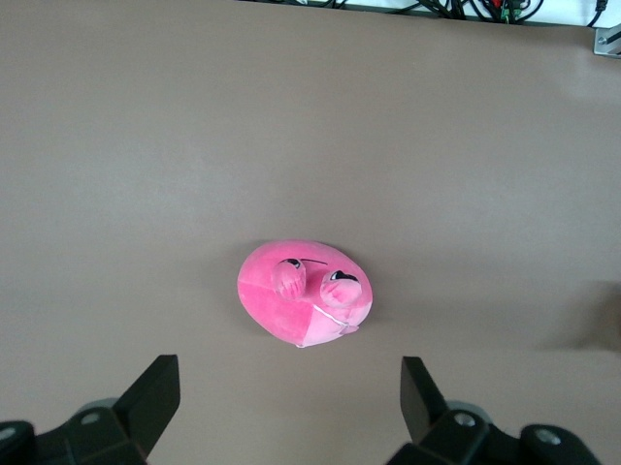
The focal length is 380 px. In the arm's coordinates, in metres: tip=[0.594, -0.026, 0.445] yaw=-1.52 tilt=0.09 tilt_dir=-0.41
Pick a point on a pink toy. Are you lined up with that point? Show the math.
Pink toy: at (303, 290)
Spot straight below the gripper: (295, 289)
Offset right in the picture ≈ 0.009 m
Offset up in the picture ≈ -0.002 m
Picture right, in the arm's axes = (cos(yaw), sin(yaw)) = (cos(-1.52), sin(-1.52)) = (0.051, -0.999)
Picture up, in the arm's axes = (-sin(yaw), cos(yaw)) = (0.999, 0.051)
Move = offset right × picture right + offset up × picture up = 0.009 × (0.051, -0.999) + (-0.002) × (0.999, 0.051) = (-0.002, -0.009) m
New position = tip + move = (0.594, -0.026) + (-0.002, -0.009) = (0.592, -0.035) m
Distance to move = √((-0.002)² + (-0.009)²) = 0.009 m
Lined up (within 0.02 m)? 0.009 < 0.02, so yes
